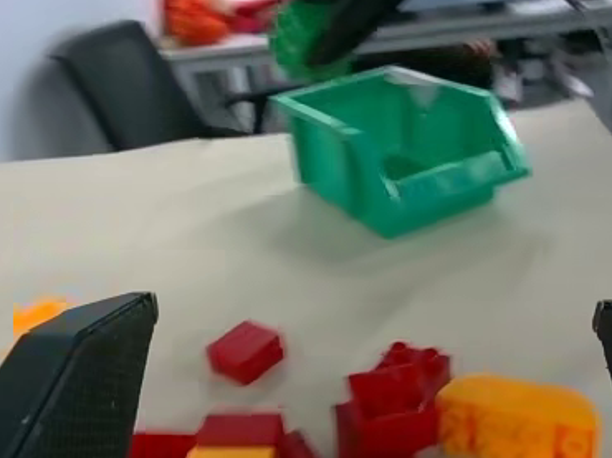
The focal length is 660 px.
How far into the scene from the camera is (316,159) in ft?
1.797

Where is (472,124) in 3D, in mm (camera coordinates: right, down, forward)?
(138, -86, 541)

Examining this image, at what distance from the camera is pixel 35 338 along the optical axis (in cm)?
7.5

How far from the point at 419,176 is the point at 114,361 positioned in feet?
1.316

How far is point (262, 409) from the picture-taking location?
1.082 ft

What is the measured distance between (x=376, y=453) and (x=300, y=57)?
0.747 feet

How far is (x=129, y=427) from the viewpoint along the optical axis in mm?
89

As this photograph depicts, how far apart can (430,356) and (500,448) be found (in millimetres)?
54

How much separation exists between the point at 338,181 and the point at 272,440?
307 millimetres

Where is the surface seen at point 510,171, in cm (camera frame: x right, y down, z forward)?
(15.1, -4.3, 48.0)

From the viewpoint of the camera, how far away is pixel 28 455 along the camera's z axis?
0.060m

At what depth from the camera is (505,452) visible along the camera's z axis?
0.260 m

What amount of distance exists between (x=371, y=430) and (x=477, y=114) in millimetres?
349

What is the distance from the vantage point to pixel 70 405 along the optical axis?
68 millimetres

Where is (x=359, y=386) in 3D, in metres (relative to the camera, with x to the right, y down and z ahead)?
(0.023, 0.068, 0.276)

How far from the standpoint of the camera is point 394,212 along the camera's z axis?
461mm

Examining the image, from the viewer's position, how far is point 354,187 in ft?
1.631
